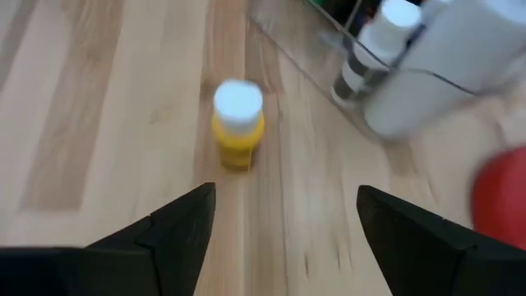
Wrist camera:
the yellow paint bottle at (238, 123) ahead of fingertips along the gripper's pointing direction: 4.6 centimeters
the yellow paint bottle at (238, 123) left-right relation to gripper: Left
